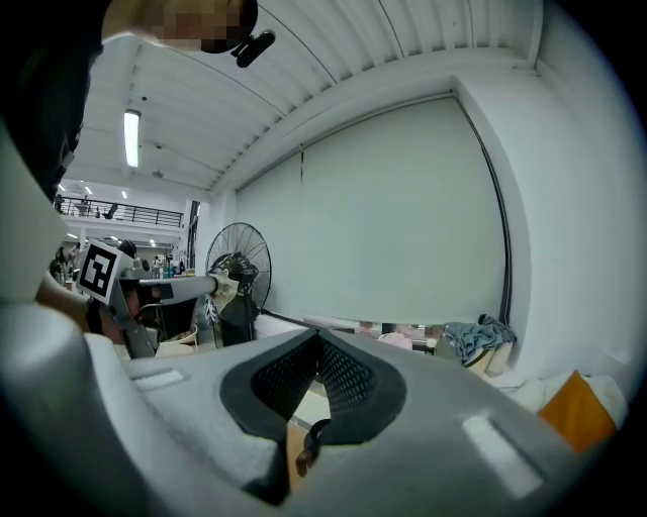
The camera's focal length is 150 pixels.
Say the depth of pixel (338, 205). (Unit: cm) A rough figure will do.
Close to 133 cm.
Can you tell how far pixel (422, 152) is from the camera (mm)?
About 923 mm from the camera.
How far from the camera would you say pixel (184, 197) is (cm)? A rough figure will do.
I'd estimate 253 cm.
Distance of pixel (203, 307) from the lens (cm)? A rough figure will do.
Maybe 160 cm.
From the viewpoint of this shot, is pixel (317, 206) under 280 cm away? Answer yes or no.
yes
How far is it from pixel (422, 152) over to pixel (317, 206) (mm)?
Somewhere around 1014 mm.
